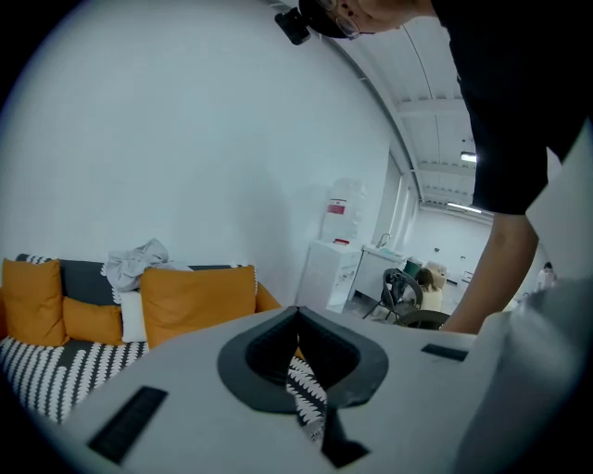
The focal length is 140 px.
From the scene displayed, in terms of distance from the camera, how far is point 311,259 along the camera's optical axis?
104.7 cm

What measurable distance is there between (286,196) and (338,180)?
0.40 metres

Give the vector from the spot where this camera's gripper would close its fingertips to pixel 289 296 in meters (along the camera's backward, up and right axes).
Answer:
(-0.979, -0.425, -0.070)

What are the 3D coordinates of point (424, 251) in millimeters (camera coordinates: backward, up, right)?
(-3928, -468, 4492)

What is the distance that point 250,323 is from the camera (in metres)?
0.08

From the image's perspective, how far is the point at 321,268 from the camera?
3.184 ft

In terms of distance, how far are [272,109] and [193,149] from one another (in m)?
0.51

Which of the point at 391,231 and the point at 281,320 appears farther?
the point at 391,231

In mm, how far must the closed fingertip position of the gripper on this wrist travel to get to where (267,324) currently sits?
40

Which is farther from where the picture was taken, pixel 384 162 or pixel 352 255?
pixel 384 162

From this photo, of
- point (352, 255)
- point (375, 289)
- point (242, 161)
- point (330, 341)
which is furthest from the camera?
point (375, 289)

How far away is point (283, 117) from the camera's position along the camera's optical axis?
70.3 cm

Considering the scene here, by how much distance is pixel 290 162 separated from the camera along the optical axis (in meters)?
0.82

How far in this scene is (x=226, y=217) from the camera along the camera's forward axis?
2.219 feet

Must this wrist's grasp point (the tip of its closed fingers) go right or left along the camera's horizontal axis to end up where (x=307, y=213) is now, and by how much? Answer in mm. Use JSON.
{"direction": "right", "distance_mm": 63}

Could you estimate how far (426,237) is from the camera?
3.96m

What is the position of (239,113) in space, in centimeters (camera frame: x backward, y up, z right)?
(-56.2, 65.8, -30.3)

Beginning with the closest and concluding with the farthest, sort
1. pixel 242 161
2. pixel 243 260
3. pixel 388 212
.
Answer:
pixel 242 161
pixel 243 260
pixel 388 212

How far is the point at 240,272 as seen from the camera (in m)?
0.67

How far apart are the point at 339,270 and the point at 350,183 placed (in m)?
0.59

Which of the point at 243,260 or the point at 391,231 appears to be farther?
the point at 391,231

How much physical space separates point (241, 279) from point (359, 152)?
153.9cm

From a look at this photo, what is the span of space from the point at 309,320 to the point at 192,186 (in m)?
0.73

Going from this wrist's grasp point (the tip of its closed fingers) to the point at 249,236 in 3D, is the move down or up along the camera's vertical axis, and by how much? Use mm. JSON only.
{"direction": "up", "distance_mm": 62}

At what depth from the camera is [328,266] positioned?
0.93 metres

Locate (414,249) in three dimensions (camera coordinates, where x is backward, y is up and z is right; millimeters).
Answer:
(-4196, -413, 4240)

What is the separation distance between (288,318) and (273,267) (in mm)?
862
